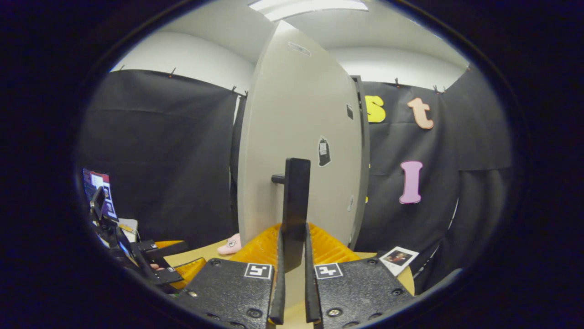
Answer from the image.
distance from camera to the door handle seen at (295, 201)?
0.119 m
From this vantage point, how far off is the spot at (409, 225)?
0.628 m
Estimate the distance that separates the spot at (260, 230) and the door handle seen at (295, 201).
0.050 m
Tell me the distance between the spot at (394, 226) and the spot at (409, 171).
0.402 m
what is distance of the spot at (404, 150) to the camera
0.709 m
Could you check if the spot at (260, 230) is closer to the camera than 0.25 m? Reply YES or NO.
YES
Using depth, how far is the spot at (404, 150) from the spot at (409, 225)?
0.544 m
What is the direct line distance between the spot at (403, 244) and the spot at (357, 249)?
0.327 m
